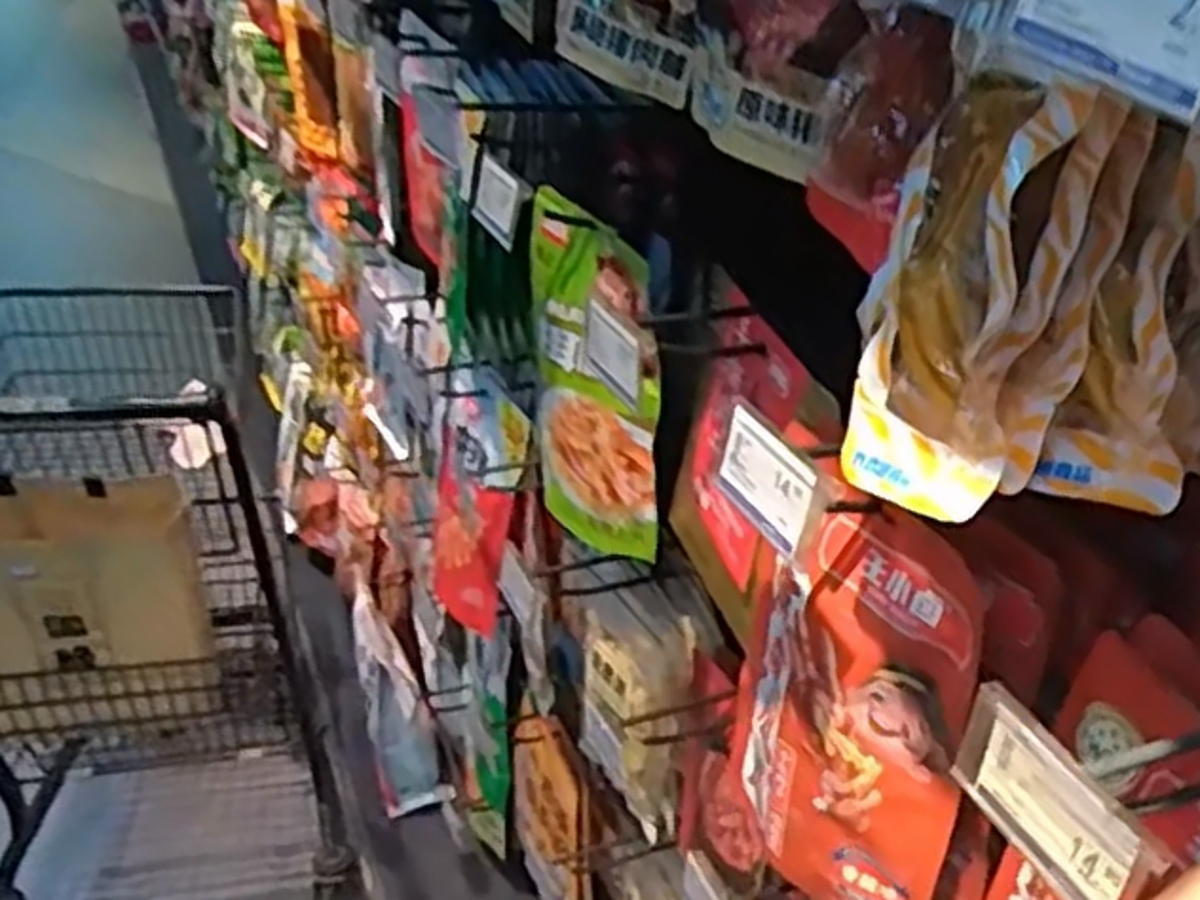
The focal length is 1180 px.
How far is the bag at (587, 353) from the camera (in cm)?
89.0
